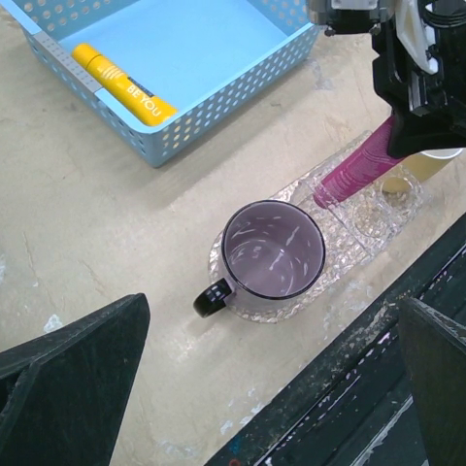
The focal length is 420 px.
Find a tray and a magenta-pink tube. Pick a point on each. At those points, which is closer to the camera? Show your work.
Tray: at (206, 50), depth ≈ 51.9 cm
Magenta-pink tube: at (368, 162), depth ≈ 34.3 cm
Comparison: 34.3 < 51.9
Closer to the camera: magenta-pink tube
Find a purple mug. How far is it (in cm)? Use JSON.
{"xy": [271, 262], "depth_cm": 43.2}
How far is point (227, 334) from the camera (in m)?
0.407
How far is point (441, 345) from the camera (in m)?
0.104
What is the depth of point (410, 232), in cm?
50.5
